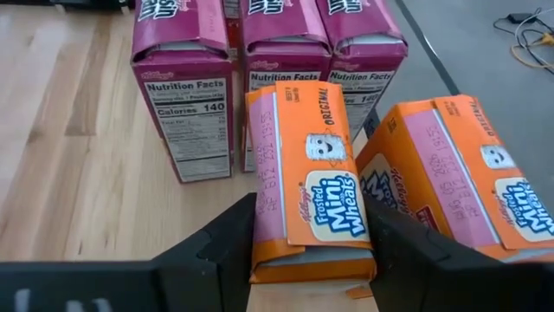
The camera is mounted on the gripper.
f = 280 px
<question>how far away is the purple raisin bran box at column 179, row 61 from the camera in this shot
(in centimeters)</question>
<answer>around 12.2 centimeters</answer>
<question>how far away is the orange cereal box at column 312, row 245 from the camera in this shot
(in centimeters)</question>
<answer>around 7.7 centimeters</answer>
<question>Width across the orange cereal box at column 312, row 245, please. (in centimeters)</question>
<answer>around 3.2 centimeters</answer>
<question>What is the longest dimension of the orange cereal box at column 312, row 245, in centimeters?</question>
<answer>around 7.0 centimeters</answer>
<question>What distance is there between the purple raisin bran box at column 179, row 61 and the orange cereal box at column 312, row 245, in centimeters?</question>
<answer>around 9.6 centimeters</answer>
